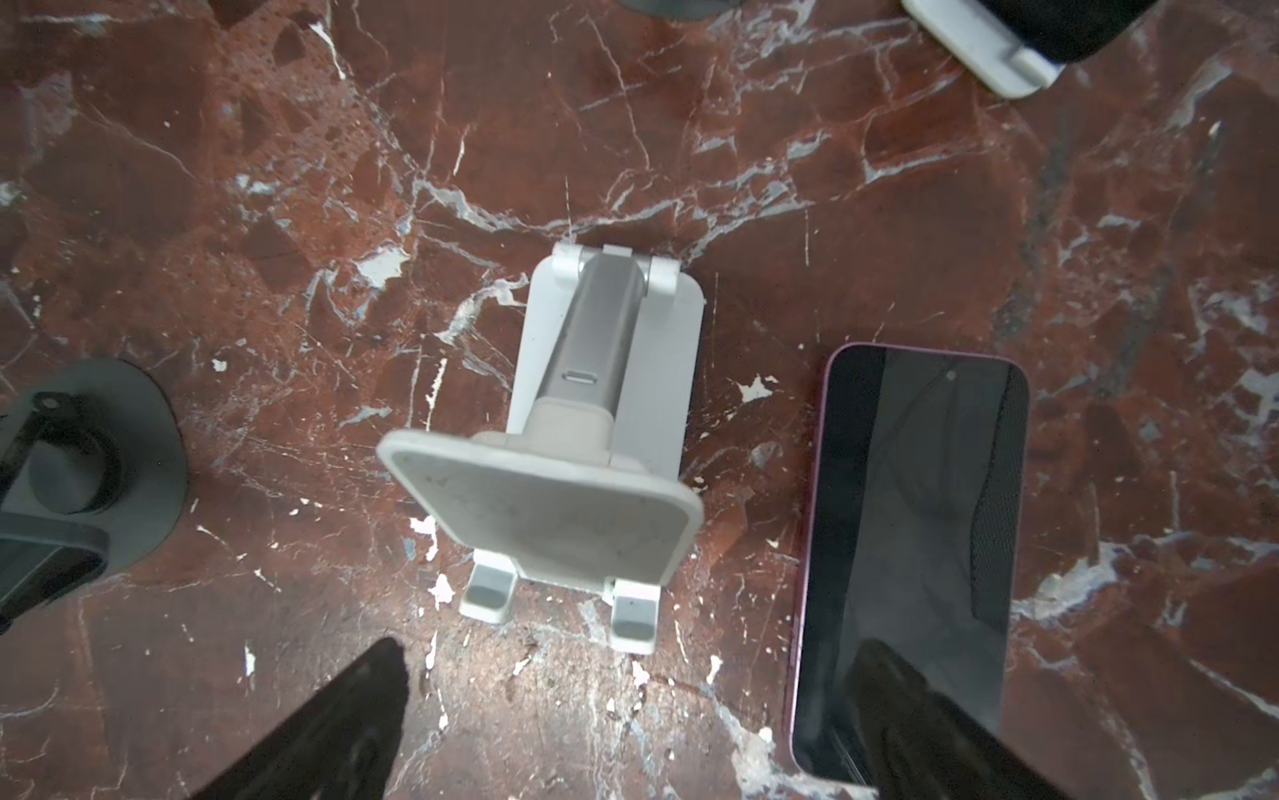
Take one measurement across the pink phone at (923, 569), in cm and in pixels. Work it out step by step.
Physical span ≈ 7.3 cm
Endpoints: (805, 559), (1012, 578)
Span in the image = sqrt((1012 - 805)^2 + (578 - 559)^2) = 208 px
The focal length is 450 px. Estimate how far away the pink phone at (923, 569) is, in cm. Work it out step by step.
Depth = focal length * physical span / span in the image = 450 * 7.3 / 208 = 15.8 cm
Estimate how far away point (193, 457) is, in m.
0.18
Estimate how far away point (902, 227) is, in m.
0.17
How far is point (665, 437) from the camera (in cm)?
16.7
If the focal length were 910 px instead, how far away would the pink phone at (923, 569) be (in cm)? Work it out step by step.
Depth = focal length * physical span / span in the image = 910 * 7.3 / 208 = 31.9 cm
